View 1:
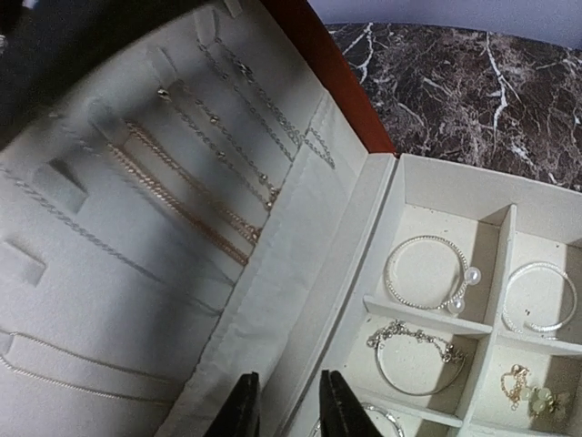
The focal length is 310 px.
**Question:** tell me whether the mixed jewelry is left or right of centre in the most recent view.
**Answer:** right

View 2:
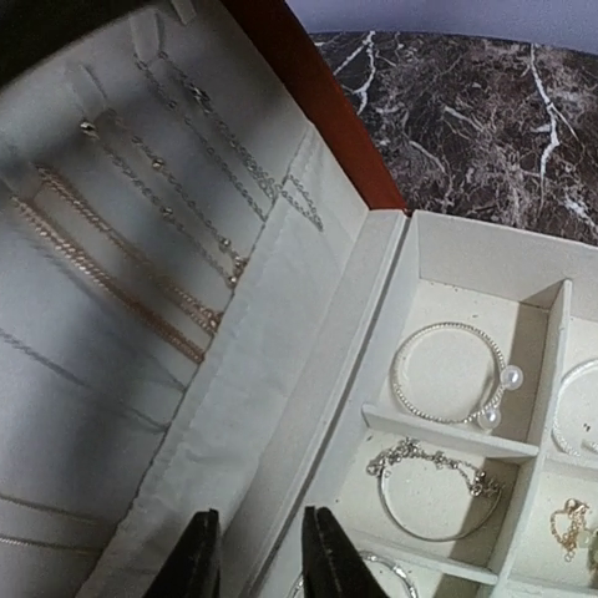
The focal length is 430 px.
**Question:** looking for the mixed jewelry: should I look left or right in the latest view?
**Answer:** right

